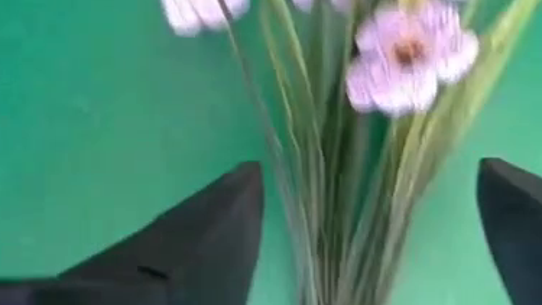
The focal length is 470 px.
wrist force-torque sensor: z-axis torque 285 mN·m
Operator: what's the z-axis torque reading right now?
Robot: the z-axis torque reads 285 mN·m.
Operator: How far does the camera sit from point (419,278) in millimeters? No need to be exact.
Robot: 165mm
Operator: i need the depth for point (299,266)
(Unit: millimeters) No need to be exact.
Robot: 162mm
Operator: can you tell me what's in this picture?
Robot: a blurry close-up of a bunch of pale pink-purple flowers with long thin stems, with dark gripper fingers on either side and a green surface behind.
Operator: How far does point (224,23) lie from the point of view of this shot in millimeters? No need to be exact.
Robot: 161mm
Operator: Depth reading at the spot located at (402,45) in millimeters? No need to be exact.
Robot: 141mm
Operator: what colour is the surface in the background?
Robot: green
